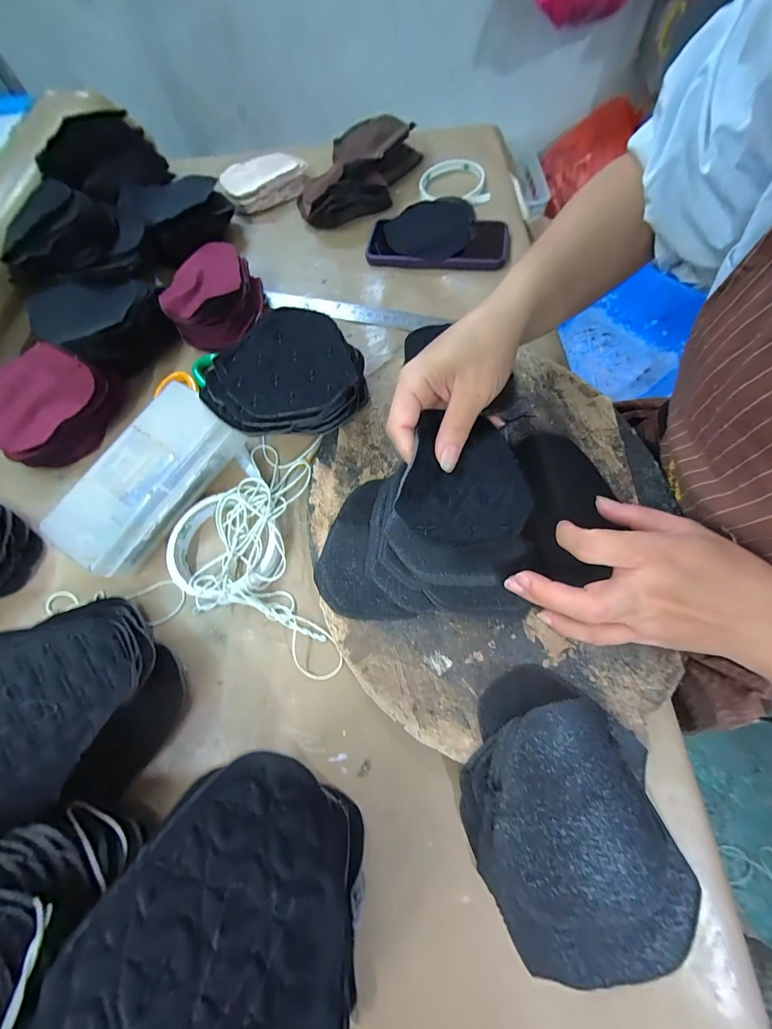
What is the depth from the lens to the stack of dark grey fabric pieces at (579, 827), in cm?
20.5
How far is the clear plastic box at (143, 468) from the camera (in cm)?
29.7
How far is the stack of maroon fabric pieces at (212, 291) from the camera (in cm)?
39.3
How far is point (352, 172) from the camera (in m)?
0.457
